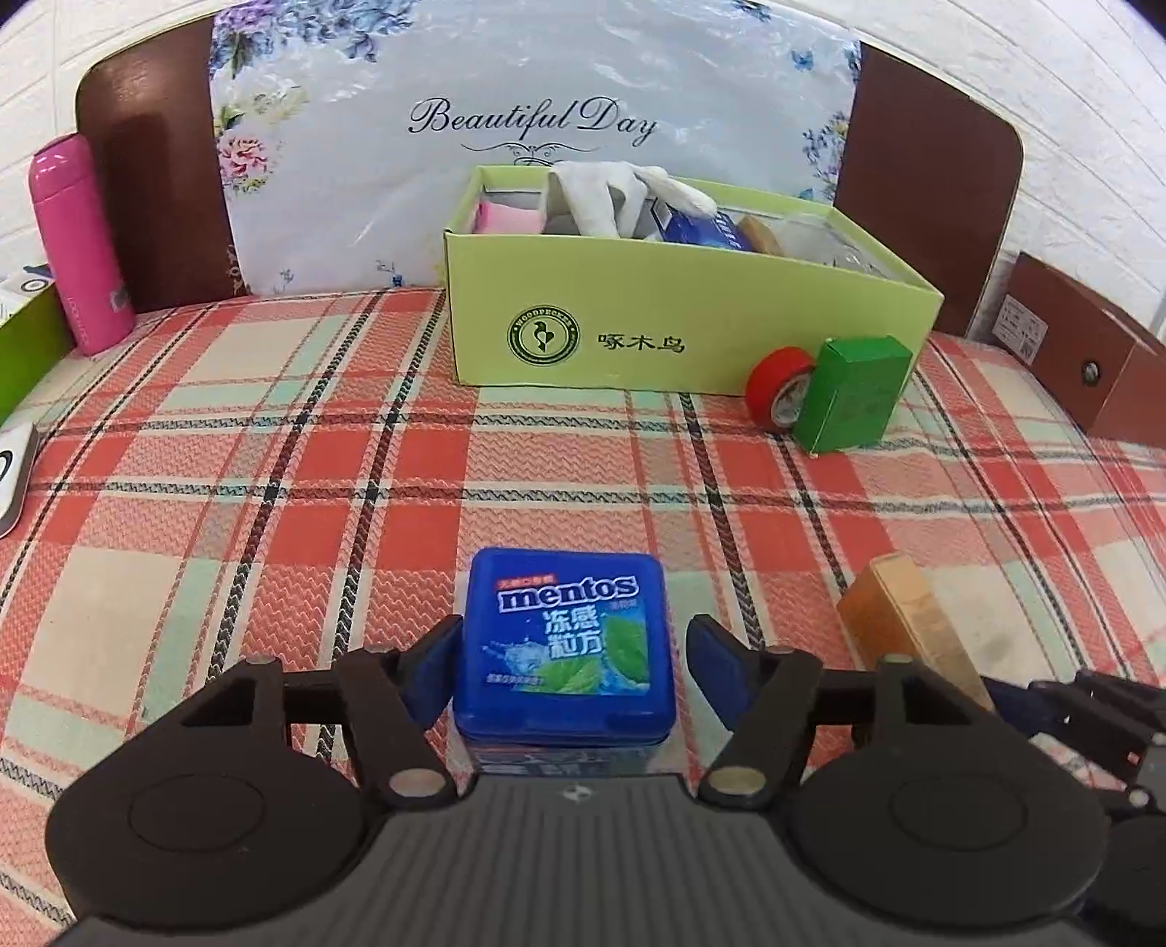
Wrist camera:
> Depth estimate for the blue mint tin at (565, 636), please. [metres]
0.114
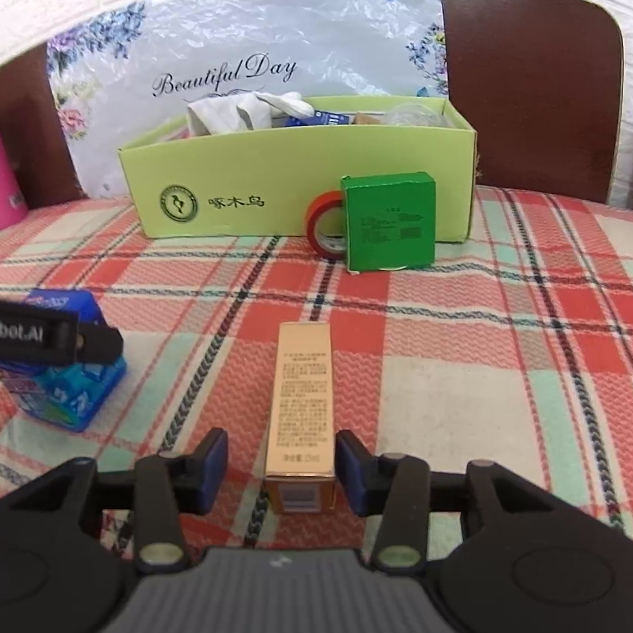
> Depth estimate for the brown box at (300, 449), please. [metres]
0.136
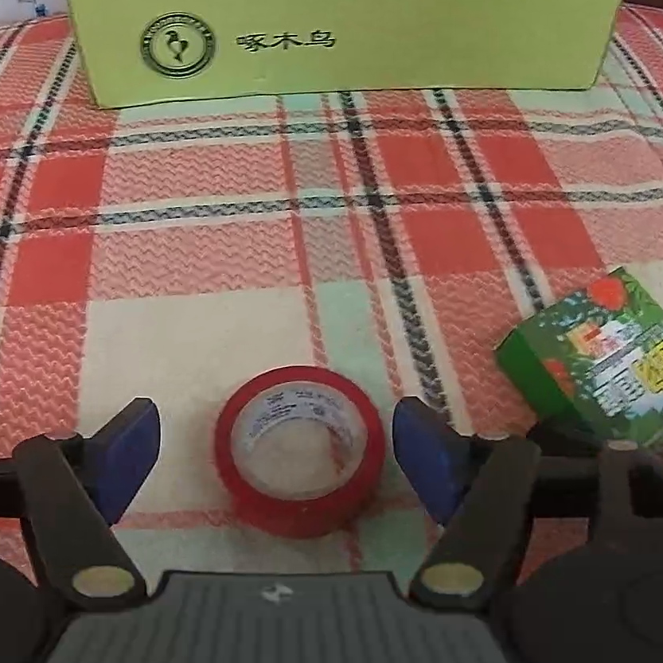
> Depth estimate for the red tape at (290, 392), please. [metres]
0.167
